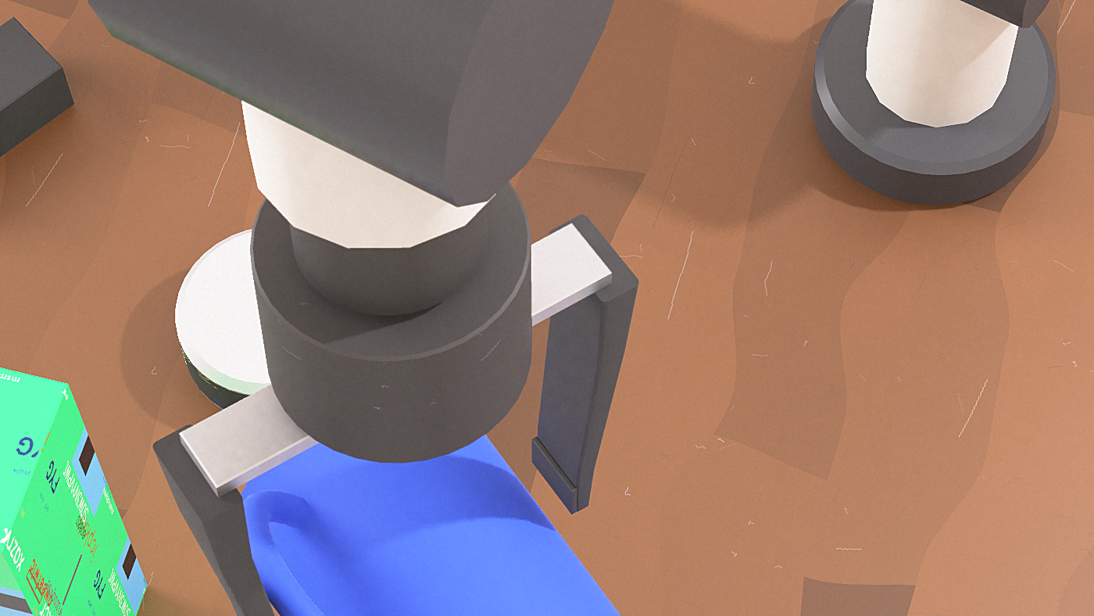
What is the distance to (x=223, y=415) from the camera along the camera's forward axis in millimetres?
738

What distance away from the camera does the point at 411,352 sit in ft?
2.26

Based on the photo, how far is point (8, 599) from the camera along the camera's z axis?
1.04 m

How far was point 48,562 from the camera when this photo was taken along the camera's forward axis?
3.449 feet

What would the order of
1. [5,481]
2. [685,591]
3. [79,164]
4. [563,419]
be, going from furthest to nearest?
[79,164] > [685,591] > [5,481] > [563,419]

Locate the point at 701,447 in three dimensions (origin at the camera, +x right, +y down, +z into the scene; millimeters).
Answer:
(68, 62, 1223)

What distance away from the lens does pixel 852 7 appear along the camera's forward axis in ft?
4.23

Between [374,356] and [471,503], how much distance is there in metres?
0.17

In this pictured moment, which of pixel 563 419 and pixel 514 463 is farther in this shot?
pixel 514 463

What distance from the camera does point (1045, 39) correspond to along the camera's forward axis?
1282mm

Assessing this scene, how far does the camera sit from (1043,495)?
1.21 m

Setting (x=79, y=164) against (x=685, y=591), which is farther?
(x=79, y=164)

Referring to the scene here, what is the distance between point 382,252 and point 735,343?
0.59 meters

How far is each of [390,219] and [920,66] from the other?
2.015 ft

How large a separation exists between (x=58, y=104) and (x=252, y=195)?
4.08 inches

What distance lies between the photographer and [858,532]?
1.20 meters

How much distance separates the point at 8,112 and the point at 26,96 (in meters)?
0.01

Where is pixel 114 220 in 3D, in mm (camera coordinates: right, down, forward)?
(-200, -41, 1285)

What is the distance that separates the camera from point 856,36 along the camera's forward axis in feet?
4.20

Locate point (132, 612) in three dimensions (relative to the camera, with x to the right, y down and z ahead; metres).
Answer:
(-0.177, 0.130, 1.184)

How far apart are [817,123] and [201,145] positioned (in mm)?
289

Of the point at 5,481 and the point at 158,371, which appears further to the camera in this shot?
the point at 158,371

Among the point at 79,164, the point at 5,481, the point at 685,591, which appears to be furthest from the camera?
the point at 79,164
